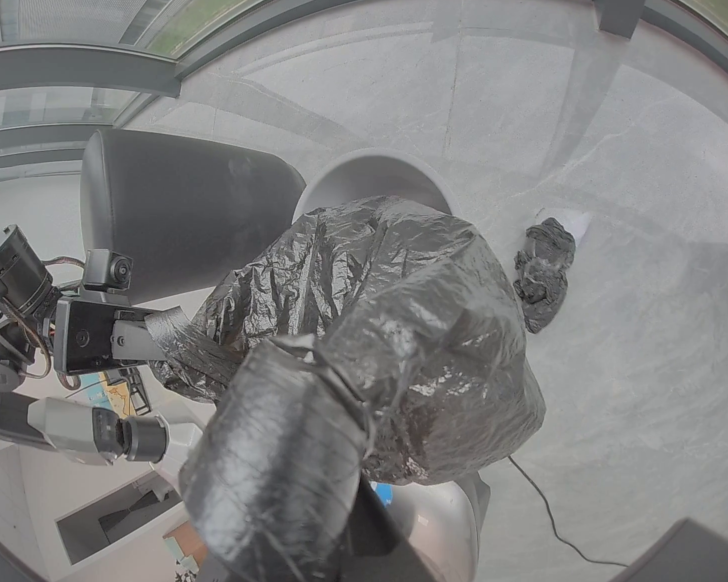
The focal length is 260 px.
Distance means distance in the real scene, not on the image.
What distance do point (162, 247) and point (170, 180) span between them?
0.100 meters

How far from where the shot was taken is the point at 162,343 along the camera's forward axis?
0.123 metres

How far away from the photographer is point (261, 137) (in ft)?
2.078

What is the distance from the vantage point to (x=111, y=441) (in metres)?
0.242

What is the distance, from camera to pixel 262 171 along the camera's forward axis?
453 millimetres

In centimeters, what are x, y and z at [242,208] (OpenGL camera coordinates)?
(-20.8, 15.0, -41.3)

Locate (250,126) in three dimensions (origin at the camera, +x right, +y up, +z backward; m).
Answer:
(-0.311, 0.488, -0.644)

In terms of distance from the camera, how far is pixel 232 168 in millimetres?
392

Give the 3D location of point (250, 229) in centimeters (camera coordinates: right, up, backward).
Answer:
(-20.6, 11.7, -44.3)

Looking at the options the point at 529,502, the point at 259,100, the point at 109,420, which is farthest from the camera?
the point at 259,100

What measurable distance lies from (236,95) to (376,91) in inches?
19.72

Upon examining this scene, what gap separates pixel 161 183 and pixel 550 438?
2.666ft

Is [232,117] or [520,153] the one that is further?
[232,117]

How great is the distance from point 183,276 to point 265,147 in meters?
0.448

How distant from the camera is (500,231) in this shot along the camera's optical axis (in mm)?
426

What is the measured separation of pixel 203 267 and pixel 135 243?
138 millimetres

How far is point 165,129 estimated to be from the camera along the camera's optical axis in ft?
2.968

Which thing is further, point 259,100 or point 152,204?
point 259,100

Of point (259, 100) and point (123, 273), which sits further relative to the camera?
point (259, 100)

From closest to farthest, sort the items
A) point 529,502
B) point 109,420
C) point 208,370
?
1. point 208,370
2. point 109,420
3. point 529,502

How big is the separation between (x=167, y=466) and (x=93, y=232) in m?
0.404

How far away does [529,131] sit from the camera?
1.185 ft

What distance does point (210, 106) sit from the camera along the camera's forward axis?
0.719 meters
